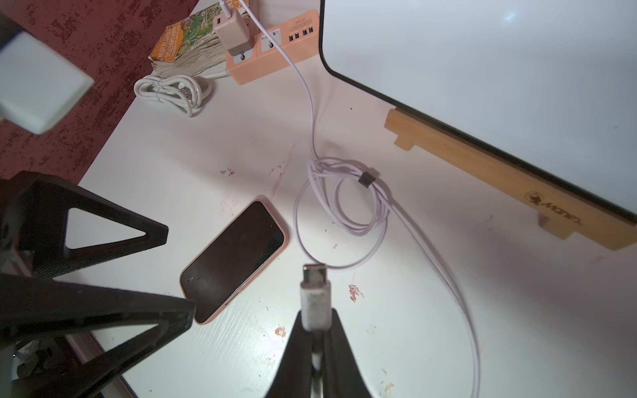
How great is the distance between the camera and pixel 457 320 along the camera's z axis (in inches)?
8.23

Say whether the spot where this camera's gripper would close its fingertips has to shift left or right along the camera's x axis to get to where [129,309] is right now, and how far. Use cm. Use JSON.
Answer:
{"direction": "left", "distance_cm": 8.1}

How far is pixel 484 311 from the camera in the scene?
205 millimetres

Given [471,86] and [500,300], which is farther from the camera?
[500,300]

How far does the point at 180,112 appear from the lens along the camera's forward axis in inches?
15.88

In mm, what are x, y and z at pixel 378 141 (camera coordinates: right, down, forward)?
(81, -63, 281)

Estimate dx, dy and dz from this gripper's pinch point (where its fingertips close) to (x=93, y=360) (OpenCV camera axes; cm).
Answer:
(-9.8, 1.7, 0.3)

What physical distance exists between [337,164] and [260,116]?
0.508ft

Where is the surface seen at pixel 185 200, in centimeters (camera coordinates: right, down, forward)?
(-19.6, 0.7, 34.2)

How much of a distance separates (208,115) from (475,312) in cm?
43.8

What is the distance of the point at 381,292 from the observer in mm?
233

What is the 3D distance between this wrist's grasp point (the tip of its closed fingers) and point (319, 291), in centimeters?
2.5

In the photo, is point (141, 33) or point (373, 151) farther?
point (141, 33)

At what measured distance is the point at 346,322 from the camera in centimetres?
23.4

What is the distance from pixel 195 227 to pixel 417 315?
300 millimetres

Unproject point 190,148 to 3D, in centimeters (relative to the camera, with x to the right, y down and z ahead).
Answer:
(-20.5, -7.2, 37.0)

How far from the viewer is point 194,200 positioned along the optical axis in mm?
336

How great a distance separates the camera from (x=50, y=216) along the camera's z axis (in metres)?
0.144

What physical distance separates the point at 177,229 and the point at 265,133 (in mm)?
185

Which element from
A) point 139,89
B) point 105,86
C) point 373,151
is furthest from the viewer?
point 105,86

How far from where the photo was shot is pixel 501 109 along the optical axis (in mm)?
172

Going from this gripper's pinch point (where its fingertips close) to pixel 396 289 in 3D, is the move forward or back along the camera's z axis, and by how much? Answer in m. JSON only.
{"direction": "forward", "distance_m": 0.135}

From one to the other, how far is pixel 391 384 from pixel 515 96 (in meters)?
0.248

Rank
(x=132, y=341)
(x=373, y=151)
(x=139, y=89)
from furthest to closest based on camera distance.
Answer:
(x=139, y=89) → (x=373, y=151) → (x=132, y=341)

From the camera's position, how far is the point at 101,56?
44.6 centimetres

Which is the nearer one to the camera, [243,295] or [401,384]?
[401,384]

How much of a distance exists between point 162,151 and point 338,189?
12.59 inches
